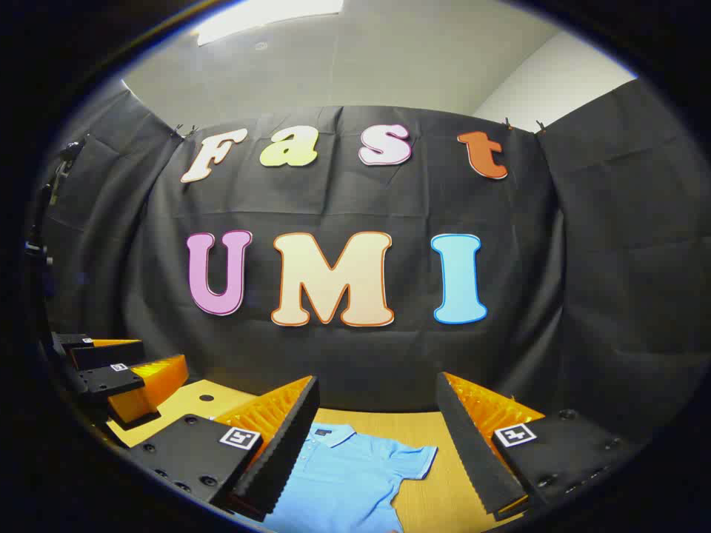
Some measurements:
How far back from the lens is the spot at x=495, y=179? Reply in plain English. From the lens, the spot at x=495, y=179 is about 74.2 cm away.
What distance separates the spot at x=475, y=158 from the camera? Reply in plain English. The scene depth at the spot at x=475, y=158 is 77.1 cm.
distance from the spot at x=283, y=240 to the spot at x=475, y=158? Reply in plain English. As the crow flies, the spot at x=283, y=240 to the spot at x=475, y=158 is 80.5 cm.
The spot at x=388, y=437 vs the spot at x=535, y=138: is the first one farther from the camera? no
For this image, determine the depth of the spot at x=298, y=114. Reply in plain English. As far as I can tell, the spot at x=298, y=114 is 81.9 cm from the camera.
What's the distance to the spot at x=307, y=155 from the camera position? Reply in plain English. Looking through the camera, the spot at x=307, y=155 is about 76.1 cm away.
